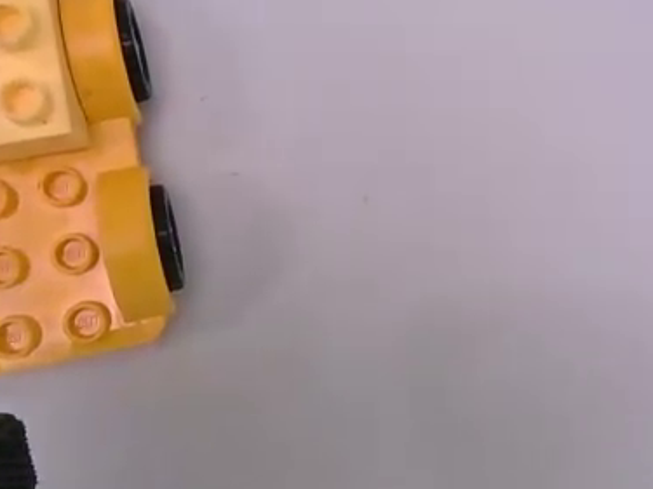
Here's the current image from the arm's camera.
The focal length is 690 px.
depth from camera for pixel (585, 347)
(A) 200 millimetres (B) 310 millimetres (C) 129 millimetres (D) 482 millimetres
A
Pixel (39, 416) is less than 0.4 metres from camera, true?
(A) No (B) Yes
B
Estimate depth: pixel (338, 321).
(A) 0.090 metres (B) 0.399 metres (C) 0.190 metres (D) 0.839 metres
C
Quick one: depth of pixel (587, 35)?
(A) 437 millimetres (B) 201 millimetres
B
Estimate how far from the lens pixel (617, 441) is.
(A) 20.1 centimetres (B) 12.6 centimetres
A
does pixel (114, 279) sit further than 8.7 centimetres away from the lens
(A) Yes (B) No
A
